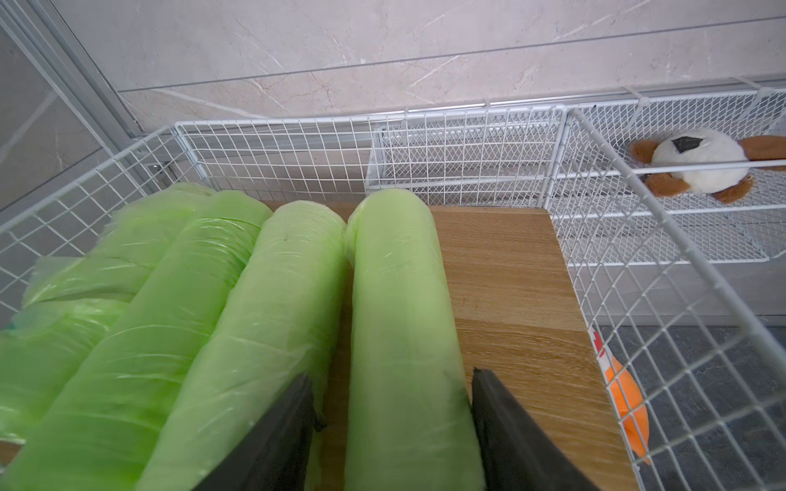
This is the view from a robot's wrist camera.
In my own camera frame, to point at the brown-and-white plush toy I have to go up.
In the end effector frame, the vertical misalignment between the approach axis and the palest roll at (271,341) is 1.0 centimetres up.
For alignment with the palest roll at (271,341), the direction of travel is left.
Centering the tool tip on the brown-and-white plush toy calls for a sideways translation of 27.3 centimetres to the right.
